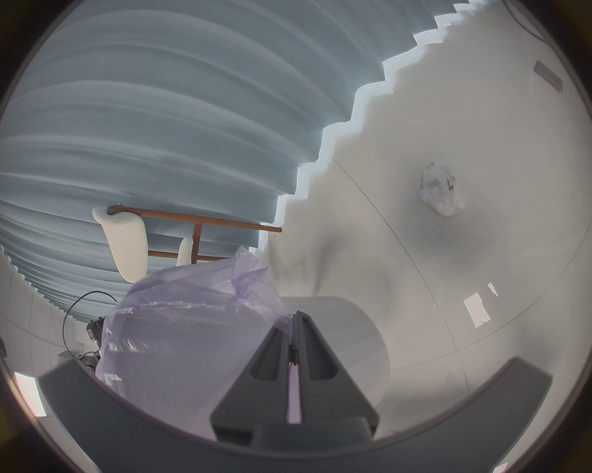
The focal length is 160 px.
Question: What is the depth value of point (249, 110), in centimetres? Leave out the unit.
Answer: 39.6

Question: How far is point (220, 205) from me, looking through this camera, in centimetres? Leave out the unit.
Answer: 65.2

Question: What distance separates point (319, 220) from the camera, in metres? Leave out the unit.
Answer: 0.600

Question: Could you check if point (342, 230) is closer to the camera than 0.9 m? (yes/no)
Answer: yes

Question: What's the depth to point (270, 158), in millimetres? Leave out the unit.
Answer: 604

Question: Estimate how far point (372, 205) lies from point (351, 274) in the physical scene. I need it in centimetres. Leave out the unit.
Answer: 21.7

